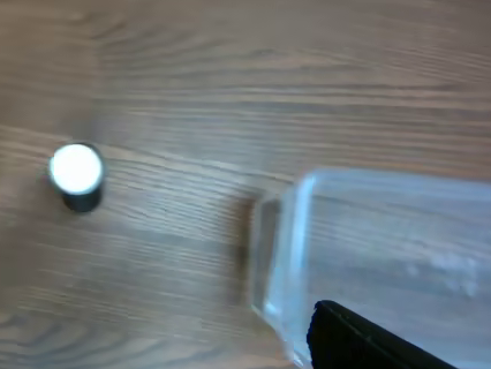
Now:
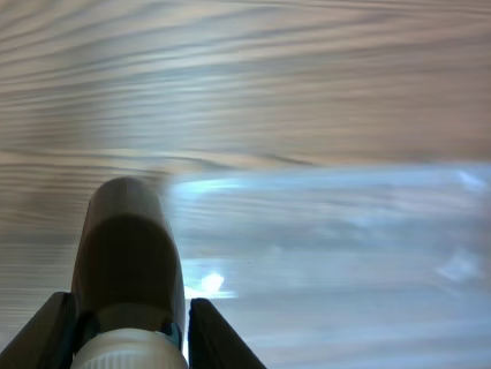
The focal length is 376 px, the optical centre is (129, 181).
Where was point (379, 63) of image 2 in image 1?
[451, 124]
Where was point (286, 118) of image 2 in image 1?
[370, 157]
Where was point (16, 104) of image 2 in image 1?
[141, 110]
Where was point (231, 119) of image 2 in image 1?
[322, 151]
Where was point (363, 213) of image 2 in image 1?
[443, 257]
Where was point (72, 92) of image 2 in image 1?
[189, 108]
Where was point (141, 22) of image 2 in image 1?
[252, 62]
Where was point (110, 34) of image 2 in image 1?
[226, 67]
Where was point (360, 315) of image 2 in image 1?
hidden
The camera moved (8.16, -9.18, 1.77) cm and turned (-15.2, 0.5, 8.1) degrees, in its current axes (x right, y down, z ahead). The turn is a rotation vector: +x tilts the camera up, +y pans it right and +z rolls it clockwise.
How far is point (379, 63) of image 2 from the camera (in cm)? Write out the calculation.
Match in image 1: (451, 124)
Lens distortion: too large to triangulate
Depth by eye ~ 31.0 cm
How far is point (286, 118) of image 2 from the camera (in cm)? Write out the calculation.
Match in image 1: (370, 157)
Lens distortion: small
With the camera's turn undone = (370, 157) rotated by (15.2, -0.5, -8.1) degrees = (368, 17)
Disparity in y = 17 - 118 = -101 px
Pixels from centre = 17 - 181 = -164 px
Depth = (focal length * move down - pixels from centre * move ahead) / disparity = (376 * (-9.18) - (-164) * 1.77) / (-101) = (-3451.68 - (-290.28)) / (-101) = -3161.4 / (-101) = 31.3 cm
